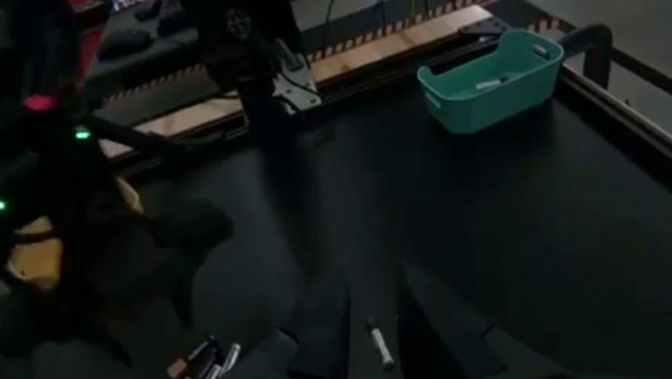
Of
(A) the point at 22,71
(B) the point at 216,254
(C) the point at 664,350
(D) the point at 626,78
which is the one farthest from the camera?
(D) the point at 626,78

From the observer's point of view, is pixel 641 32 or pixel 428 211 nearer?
pixel 428 211

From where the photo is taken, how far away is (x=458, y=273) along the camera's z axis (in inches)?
16.92

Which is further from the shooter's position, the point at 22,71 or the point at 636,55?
the point at 636,55

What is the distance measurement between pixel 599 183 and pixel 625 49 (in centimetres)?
198.5

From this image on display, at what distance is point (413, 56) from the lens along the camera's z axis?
0.743 metres

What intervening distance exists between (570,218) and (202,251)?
337 mm

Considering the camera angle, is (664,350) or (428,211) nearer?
(664,350)

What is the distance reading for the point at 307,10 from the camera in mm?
3291

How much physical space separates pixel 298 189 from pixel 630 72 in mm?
1918

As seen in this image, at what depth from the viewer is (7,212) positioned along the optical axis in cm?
25.3

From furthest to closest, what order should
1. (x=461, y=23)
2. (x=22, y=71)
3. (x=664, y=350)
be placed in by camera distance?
(x=461, y=23), (x=664, y=350), (x=22, y=71)

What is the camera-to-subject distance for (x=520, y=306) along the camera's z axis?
390 millimetres

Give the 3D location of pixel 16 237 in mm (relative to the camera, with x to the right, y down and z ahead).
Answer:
(-186, 28, 262)

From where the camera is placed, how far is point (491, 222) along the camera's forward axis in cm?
46.5

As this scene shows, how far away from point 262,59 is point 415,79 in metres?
0.232

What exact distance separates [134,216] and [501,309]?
30.0 centimetres

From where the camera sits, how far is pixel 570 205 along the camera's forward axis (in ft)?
1.503

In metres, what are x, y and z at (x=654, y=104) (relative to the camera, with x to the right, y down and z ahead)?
(1.178, -0.313, 1.787)

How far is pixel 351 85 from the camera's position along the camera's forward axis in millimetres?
726

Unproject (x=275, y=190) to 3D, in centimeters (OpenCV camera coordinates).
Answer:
(-7.7, 0.2, 58.9)

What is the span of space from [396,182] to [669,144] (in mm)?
267

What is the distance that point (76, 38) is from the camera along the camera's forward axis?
308mm
